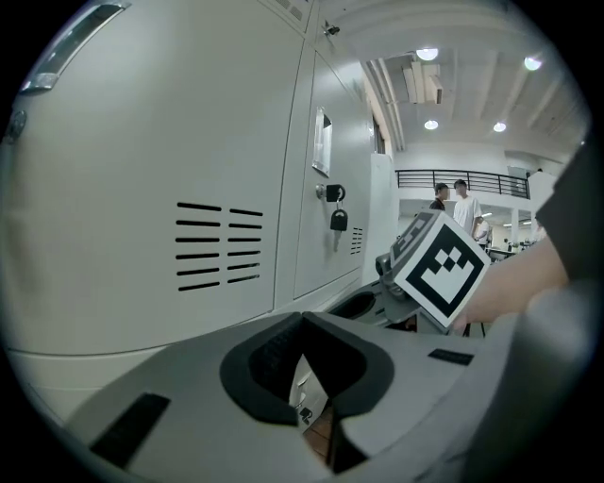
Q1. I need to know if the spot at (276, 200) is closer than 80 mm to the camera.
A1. No

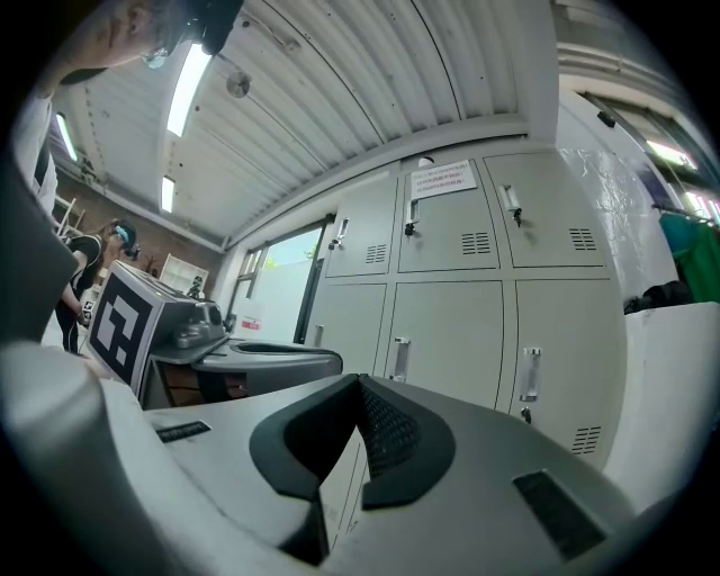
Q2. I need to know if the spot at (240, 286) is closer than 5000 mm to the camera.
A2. Yes

